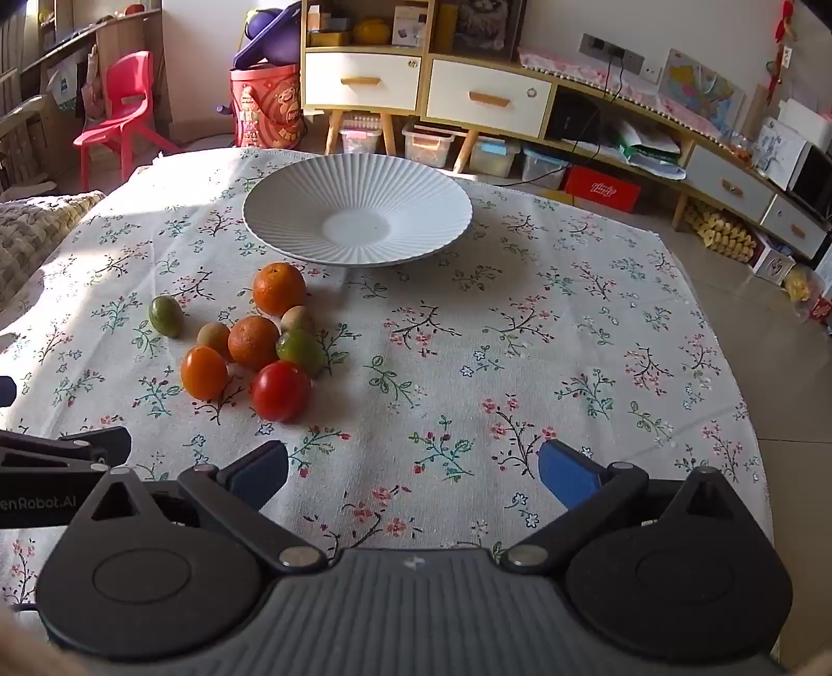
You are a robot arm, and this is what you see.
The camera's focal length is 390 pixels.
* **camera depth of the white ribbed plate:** 15 in.
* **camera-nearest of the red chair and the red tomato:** The red tomato.
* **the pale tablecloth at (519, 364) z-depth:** 11 in.
